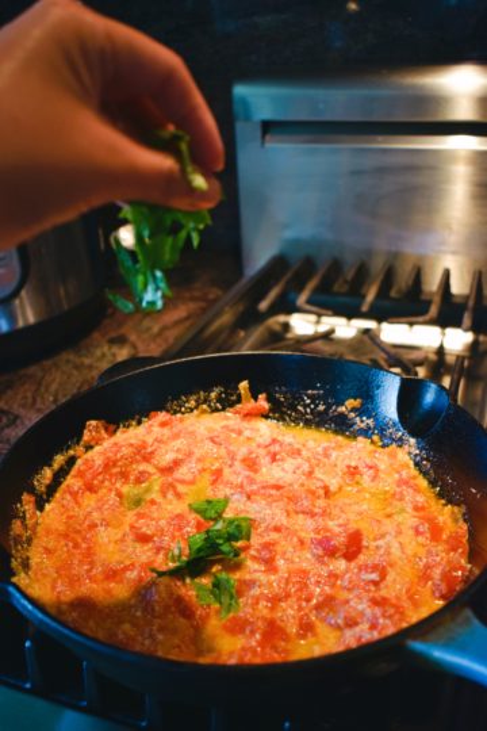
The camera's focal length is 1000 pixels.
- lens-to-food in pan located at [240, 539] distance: 53.0 centimeters
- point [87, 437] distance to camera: 60.8 centimeters
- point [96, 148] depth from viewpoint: 38.6 centimeters
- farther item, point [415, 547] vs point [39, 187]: Point [415, 547]
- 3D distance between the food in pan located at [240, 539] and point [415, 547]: 9.5 centimeters
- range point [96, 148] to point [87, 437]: 25.8 centimeters
